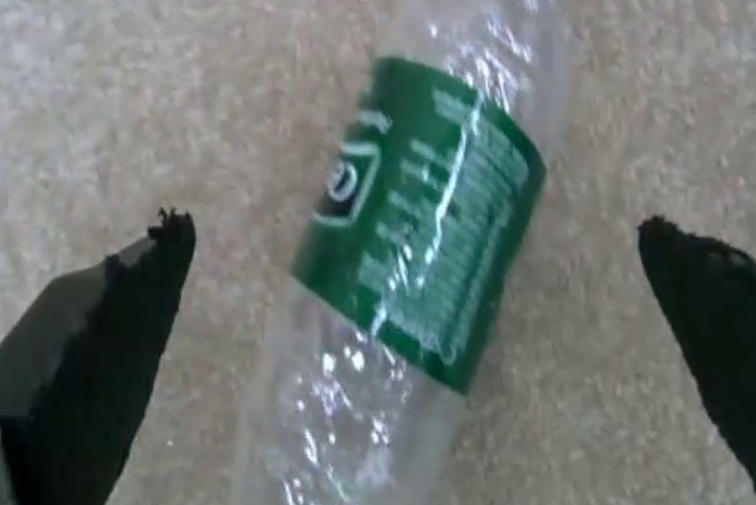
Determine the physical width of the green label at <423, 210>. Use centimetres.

5.3 centimetres, roughly.

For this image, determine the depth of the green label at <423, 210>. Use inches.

Estimated at 5.5 inches.

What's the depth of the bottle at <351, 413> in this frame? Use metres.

Its depth is about 0.145 metres.

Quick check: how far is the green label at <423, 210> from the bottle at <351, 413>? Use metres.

It's about 0.044 metres.

